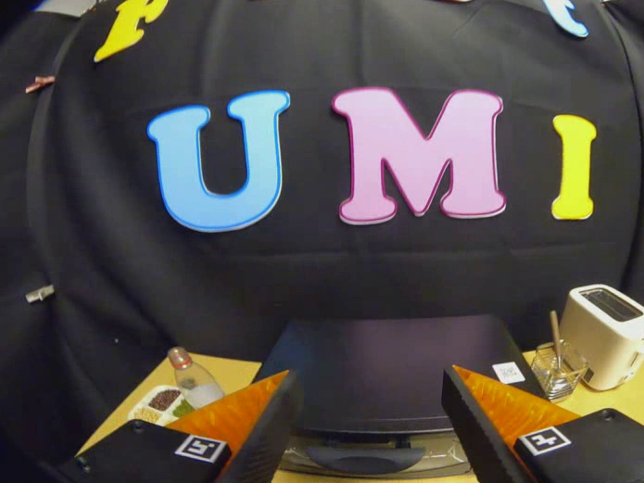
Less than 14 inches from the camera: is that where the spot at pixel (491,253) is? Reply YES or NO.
NO

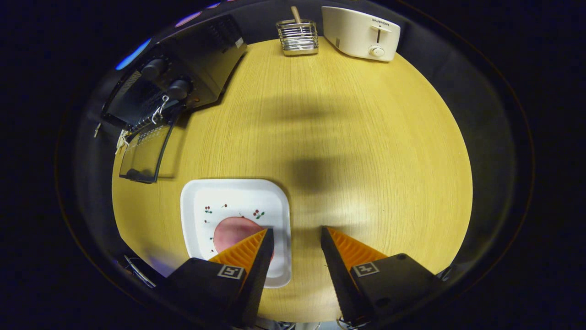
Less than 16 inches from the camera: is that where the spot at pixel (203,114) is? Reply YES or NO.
YES

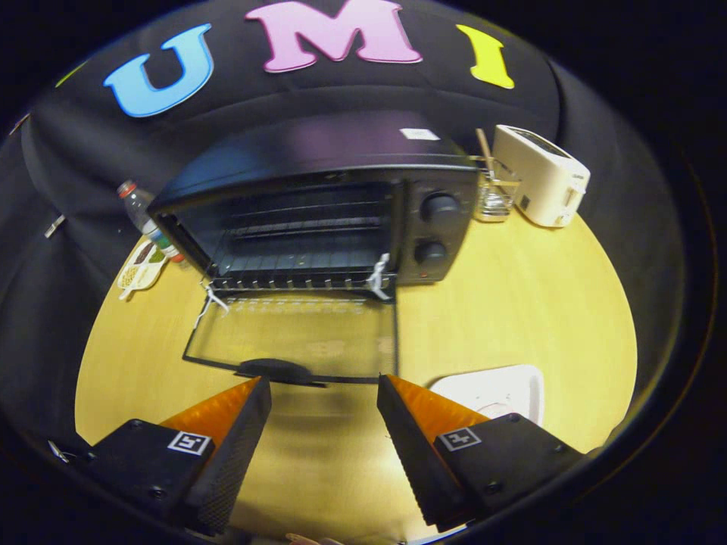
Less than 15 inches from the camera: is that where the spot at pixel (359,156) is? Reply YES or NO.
YES

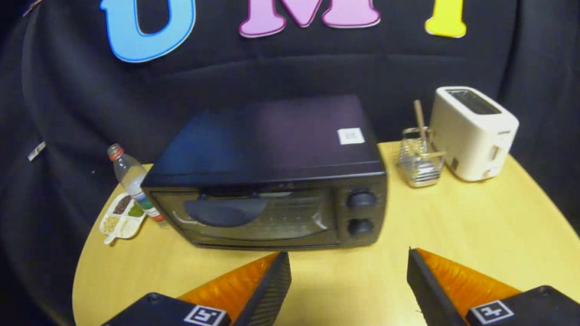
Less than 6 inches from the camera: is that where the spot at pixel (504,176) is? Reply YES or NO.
NO

